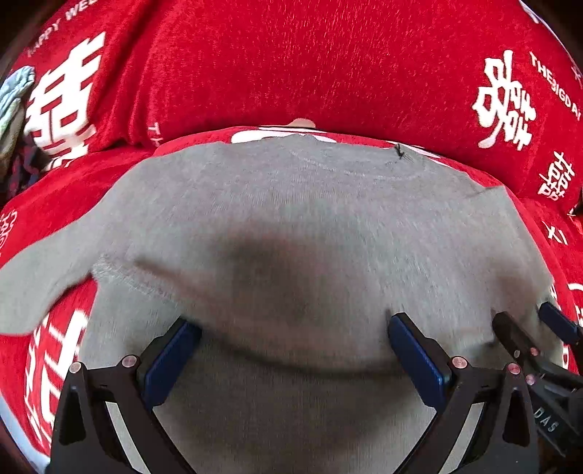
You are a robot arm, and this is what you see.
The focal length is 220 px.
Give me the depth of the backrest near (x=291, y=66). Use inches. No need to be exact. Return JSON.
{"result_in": 8}
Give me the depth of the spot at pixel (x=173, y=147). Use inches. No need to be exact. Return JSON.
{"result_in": 10}
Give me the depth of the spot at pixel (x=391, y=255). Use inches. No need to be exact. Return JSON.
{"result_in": 6}
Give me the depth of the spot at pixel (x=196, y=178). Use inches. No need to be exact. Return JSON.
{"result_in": 7}
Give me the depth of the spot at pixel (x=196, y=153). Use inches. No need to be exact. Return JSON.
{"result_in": 8}
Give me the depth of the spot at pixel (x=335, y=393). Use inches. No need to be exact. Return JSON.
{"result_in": 4}
